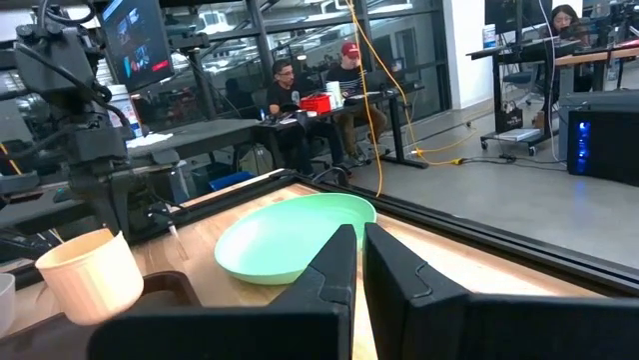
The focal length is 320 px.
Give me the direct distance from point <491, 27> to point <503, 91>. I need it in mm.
roughly 858mm
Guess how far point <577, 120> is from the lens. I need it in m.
roughly 2.35m
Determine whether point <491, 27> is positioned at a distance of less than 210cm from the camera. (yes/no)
no
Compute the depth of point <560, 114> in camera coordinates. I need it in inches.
roughly 99in
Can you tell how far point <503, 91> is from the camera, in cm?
roughly 351cm
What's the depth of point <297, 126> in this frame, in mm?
roughly 2613mm
